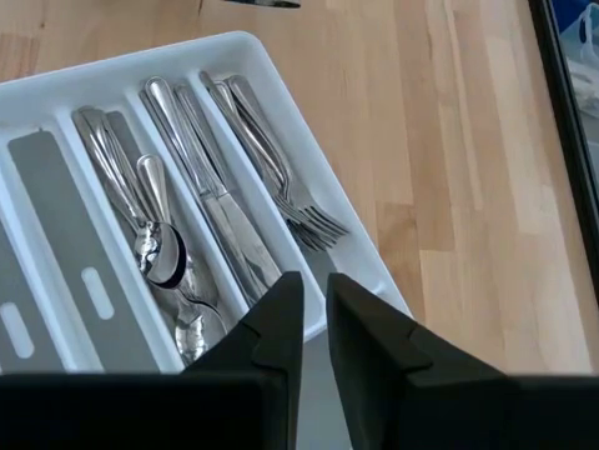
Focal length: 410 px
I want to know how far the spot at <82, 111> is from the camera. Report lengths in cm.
32.9
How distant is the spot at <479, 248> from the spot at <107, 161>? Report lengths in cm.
38.8
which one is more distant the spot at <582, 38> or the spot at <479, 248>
spot at <582, 38>
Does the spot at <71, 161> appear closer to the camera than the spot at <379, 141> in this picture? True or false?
True.
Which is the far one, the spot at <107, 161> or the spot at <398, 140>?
spot at <398, 140>
